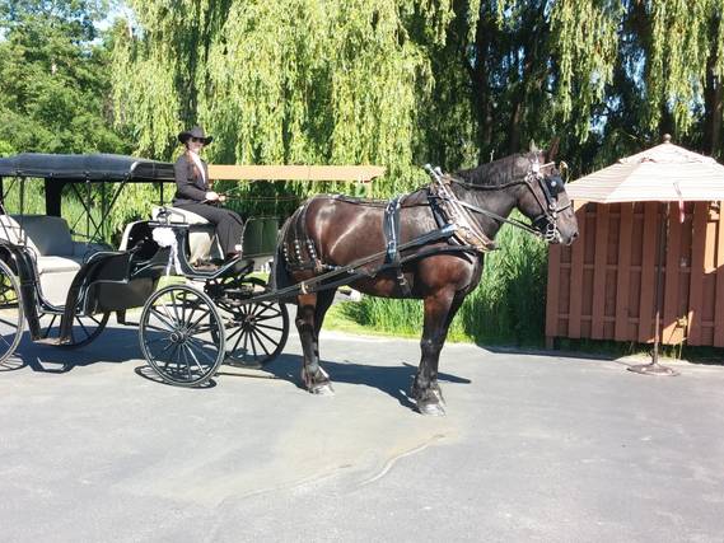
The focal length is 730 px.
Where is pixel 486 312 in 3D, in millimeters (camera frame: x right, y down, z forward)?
(1729, 565, 10170)

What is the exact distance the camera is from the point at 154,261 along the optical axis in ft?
24.4

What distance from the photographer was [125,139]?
31.2 m

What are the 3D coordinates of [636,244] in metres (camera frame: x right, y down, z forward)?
(3.44, -0.33, 9.20)

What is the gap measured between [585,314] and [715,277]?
61.8 inches

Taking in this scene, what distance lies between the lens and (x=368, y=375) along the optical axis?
7.85 meters

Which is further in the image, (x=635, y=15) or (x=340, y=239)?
(x=635, y=15)

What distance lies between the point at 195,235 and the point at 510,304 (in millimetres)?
4746

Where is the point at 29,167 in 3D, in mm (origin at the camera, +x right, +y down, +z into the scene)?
(-3349, -1052, 7361)

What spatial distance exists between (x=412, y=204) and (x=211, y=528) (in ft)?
11.7

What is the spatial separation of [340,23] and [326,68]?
885 millimetres

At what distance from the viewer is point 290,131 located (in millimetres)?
14076

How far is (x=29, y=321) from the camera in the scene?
24.3 feet

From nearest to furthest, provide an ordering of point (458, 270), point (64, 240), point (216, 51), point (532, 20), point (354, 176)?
point (458, 270) → point (64, 240) → point (354, 176) → point (216, 51) → point (532, 20)

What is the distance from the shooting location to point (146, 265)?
748 centimetres

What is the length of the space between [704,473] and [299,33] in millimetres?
10994

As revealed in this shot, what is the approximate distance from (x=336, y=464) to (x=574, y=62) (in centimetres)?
1138

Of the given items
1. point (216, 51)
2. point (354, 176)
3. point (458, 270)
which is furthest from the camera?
point (216, 51)

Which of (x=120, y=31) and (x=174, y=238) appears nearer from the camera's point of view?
(x=174, y=238)

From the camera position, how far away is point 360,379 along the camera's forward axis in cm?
768

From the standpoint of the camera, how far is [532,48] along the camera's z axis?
17.0m

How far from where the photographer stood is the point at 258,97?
13751mm

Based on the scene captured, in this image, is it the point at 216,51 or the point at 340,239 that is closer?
the point at 340,239
